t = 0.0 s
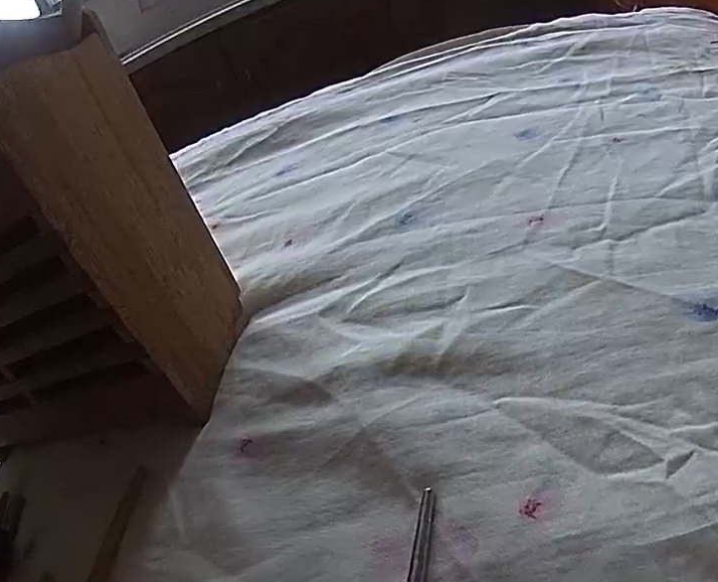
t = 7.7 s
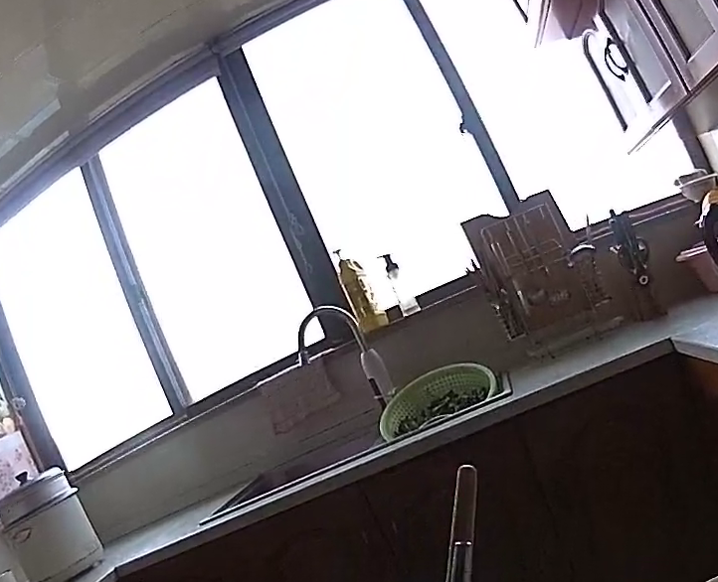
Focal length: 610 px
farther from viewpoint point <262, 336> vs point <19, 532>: Point <262, 336>
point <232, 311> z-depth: 213.3 cm
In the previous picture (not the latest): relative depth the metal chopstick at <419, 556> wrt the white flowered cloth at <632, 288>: -4.3 cm
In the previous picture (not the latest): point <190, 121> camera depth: 133.8 cm
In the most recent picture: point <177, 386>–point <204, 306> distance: 30.4 cm
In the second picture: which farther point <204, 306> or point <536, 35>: Point <204, 306>
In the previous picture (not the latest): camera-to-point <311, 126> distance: 40.7 cm
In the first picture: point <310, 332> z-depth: 22.3 cm
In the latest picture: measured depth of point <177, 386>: 214.7 cm
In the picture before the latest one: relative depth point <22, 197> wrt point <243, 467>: -2.6 cm
